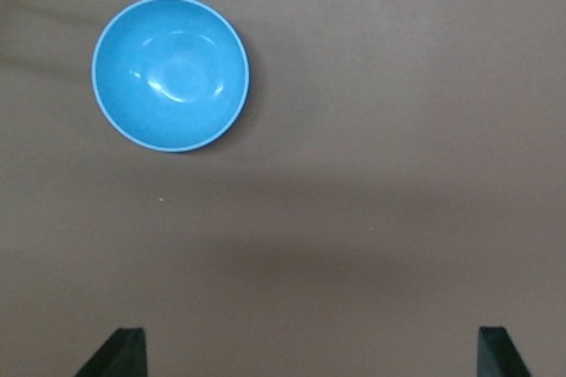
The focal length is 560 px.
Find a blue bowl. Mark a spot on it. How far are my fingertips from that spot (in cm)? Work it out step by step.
Where the fingertips would meet: at (314, 339), depth ≈ 16.4 cm
Blue bowl: at (168, 57), depth ≈ 51.4 cm
Ahead = object depth - fingertip depth = 51.4 - 16.4 = 35.0 cm
Right of the fingertips ≈ -15.6 cm
Down from the fingertips ≈ -12.7 cm
Total distance = sqrt(ahead^2 + right^2 + down^2) = sqrt(35.0^2 + (-15.6)^2 + (-12.7)^2) = 40.4 cm
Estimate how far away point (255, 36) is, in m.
0.532
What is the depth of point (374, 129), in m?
0.546
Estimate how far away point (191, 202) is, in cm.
54.4
